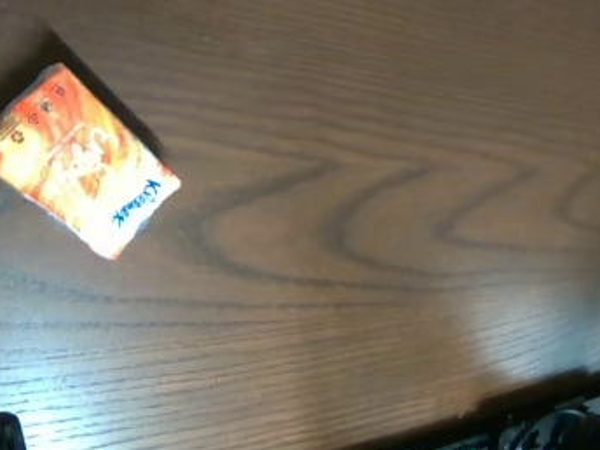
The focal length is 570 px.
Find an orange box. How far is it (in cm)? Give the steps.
Location: (58, 147)
Endpoints: (12, 105), (140, 225)
Apparent span = sqrt((140 - 12)^2 + (225 - 105)^2) = 175 px
Real span: about 7.1 cm
Depth = focal length * real span / apparent span = 570 * 7.1 / 175 = 23.1 cm
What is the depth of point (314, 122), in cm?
33.4
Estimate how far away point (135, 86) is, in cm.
27.5
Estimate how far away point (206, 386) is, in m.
0.33
